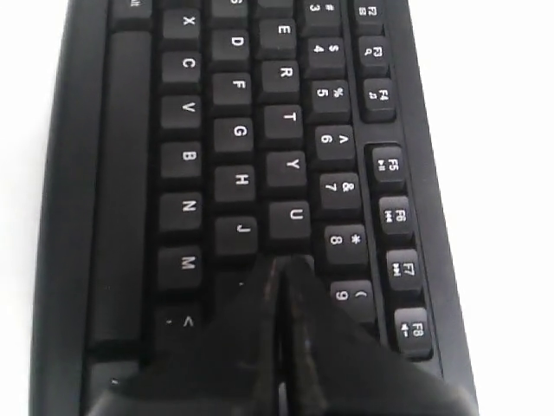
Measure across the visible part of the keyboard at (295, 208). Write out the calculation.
Physical span: about 14.4 cm
Endpoints: (43, 208), (441, 208)
Apparent span = 441 - 43 = 398 px
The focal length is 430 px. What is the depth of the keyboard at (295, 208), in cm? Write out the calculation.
Distance from the camera = focal length * physical span / apparent span = 430 * 14.4 / 398 = 15.6 cm
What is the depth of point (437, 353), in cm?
14.3
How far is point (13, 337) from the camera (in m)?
0.151
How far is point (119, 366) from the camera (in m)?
0.135
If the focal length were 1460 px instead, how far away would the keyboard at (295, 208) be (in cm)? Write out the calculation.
Distance from the camera = focal length * physical span / apparent span = 1460 * 14.4 / 398 = 52.8 cm
